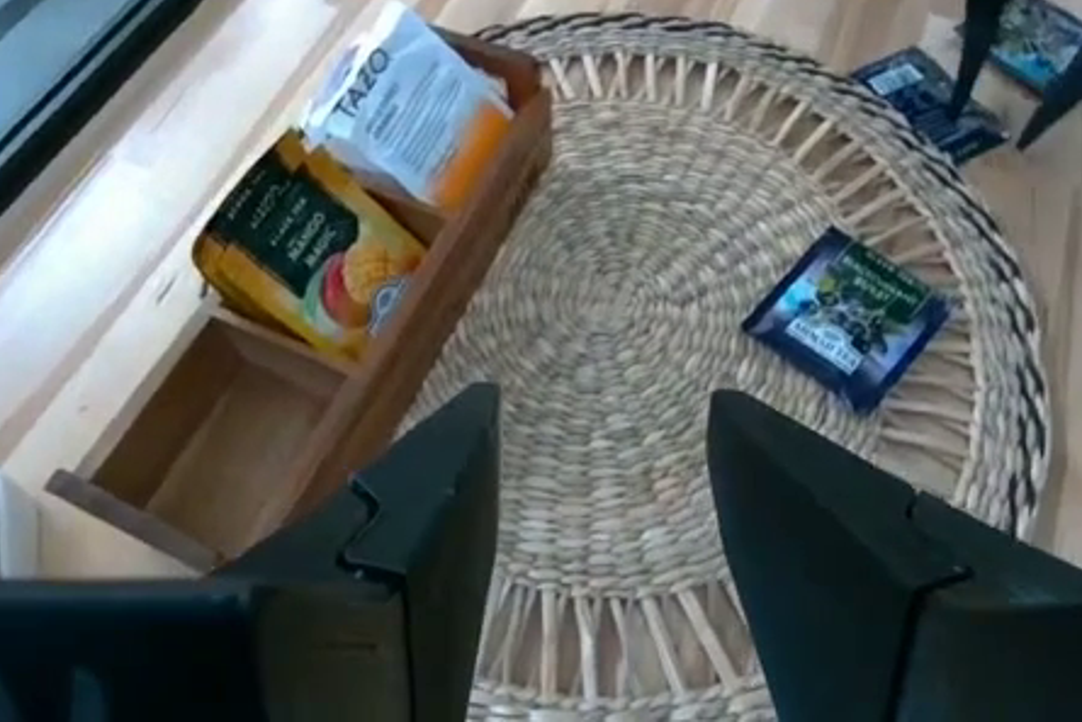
Prompt: The box near (314, 358) is where the dark sachet has to end up. Which way does it move, left or right?
Response: left

Prompt: Does the dark sachet measure more than 0.03 metres in width? Yes or no?
Response: Yes

